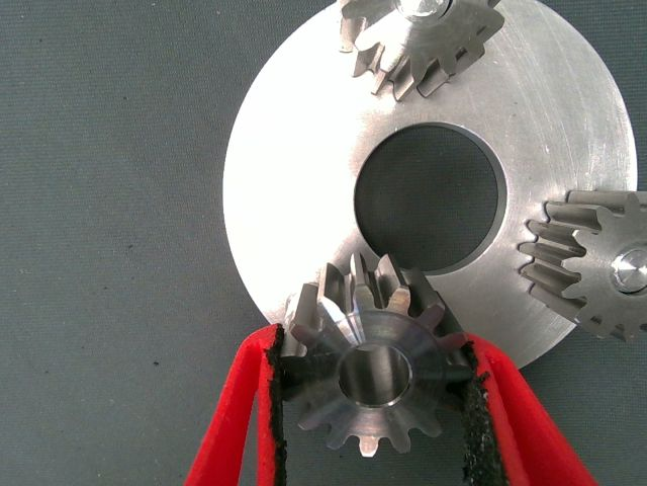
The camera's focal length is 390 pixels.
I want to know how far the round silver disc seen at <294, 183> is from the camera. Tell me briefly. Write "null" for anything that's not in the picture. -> Estimated at 125 mm.
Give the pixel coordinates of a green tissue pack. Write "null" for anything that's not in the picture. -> null
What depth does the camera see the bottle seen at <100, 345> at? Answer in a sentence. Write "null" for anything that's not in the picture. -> null
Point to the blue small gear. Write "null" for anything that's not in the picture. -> null
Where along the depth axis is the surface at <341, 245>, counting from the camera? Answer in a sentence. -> The surface at <341, 245> sits about 129 mm away.
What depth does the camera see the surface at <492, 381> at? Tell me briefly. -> Estimated at 78 mm.
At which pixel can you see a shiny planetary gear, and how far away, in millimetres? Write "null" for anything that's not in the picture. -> <375, 374>, 86 mm
